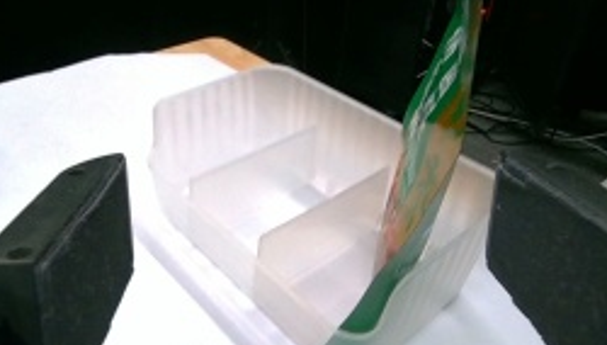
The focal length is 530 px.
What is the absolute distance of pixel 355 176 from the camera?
42.6 cm

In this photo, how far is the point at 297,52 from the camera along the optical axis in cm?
174.2

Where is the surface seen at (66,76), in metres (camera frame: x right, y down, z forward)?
(-0.281, -0.114, 0.602)

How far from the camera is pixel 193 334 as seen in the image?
1.107 ft

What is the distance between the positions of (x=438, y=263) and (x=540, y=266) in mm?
210

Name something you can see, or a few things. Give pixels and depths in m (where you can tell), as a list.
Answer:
- tray [287, 190]: 0.446 m
- pouch [426, 149]

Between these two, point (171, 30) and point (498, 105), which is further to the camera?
point (498, 105)

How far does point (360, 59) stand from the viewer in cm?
189.2

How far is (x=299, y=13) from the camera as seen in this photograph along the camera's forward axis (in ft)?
5.46

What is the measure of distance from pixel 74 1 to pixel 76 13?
0.03 meters

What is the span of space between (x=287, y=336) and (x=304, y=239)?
62 millimetres

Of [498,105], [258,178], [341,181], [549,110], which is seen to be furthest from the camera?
[498,105]

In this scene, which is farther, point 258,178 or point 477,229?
point 258,178

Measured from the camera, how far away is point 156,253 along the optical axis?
38.9 cm

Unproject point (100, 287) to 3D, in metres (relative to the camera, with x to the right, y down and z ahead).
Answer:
(-0.032, 0.018, 0.082)

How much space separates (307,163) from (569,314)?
14.52 inches

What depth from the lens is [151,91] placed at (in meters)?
0.59

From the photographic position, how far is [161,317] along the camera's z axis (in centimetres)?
34.5
